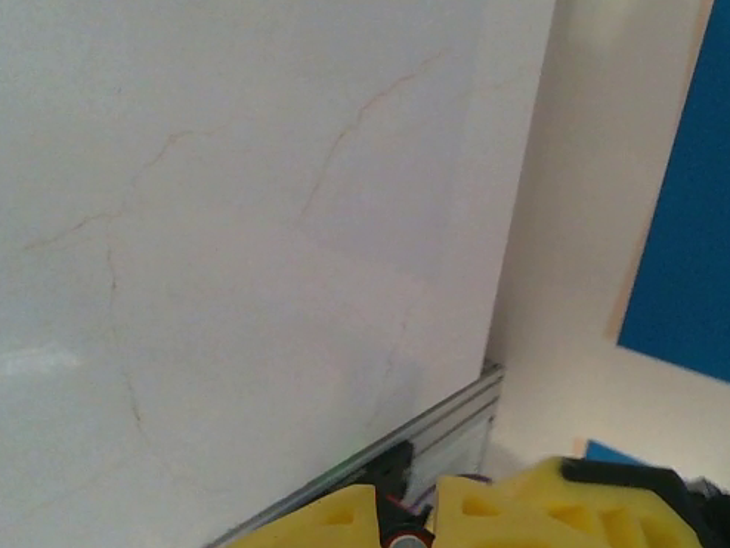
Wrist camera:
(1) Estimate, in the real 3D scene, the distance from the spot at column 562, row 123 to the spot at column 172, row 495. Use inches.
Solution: ~21.2 in.
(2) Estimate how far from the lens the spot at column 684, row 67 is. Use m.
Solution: ~0.561 m.
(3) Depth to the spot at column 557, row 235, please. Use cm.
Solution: ~66.4 cm.
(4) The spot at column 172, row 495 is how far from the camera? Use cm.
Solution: ~34.7 cm.
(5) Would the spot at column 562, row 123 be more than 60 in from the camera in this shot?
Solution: No.
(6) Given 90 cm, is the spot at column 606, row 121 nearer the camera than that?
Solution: Yes.
